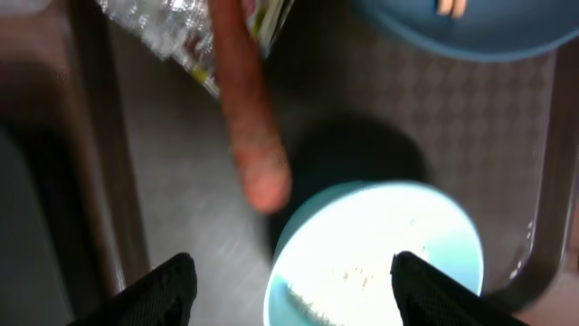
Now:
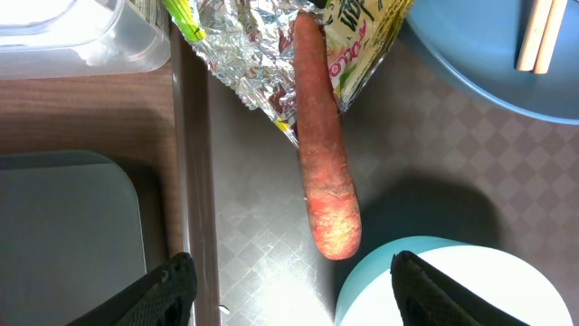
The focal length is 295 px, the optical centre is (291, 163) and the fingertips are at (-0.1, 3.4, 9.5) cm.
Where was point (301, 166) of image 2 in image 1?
[224, 117]
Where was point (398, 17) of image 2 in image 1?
out of view
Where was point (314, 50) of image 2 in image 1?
out of view
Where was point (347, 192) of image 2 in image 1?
[272, 142]
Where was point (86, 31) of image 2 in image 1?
out of view
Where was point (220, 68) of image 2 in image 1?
[117, 10]
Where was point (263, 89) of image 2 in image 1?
[175, 33]
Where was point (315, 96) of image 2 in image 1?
[230, 38]
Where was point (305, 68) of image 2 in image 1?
[217, 5]
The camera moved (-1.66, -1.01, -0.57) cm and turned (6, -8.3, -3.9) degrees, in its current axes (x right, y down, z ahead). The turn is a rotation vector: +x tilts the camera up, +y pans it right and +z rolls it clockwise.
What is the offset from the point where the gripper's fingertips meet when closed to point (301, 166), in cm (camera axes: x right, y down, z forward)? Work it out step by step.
Match in image 1: (224, 117)
Lens distortion: small
Corrected for the turn = (224, 117) rotated by (-6, 8.3, 3.9) degrees = (270, 146)
Disparity in x = 270 - 301 = -31 px
Pixels from centre = 270 - 291 = -21 px
Depth = (focal length * move right - pixels from centre * move ahead) / disparity = (295 * (-1.66) - (-21) * (-0.57)) / (-31) = (-489.7 - 11.97) / (-31) = -501.67 / (-31) = 16.2 cm
Right of the camera = (x - centre x) * depth / focal length = (301 - 291) * 16.2 / 295 = 0.5 cm
Down from the camera = (y - centre y) * depth / focal length = (166 - 163) * 16.2 / 295 = 0.2 cm
From the fingertips = (right, down, depth) - fingertips = (0.5, 0.2, 16.2) - (-0.1, 3.4, 9.5) = (0.6, -3.2, 6.7) cm
Is that point where the fingertips would close? no
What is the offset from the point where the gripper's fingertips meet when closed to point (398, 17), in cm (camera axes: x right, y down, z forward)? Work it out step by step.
Match in image 1: out of view, so can't triangulate
Depth ≈ 10.9 cm
Right of the camera = (x - centre x) * depth / focal length = (398 - 291) * 10.9 / 295 = 4.0 cm
Down from the camera = (y - centre y) * depth / focal length = (17 - 163) * 10.9 / 295 = -5.4 cm
From the fingertips = (right, down, depth) - fingertips = (4.0, -5.4, 10.9) - (-0.1, 3.4, 9.5) = (4.1, -8.8, 1.4) cm
Is that point where the fingertips would close? no
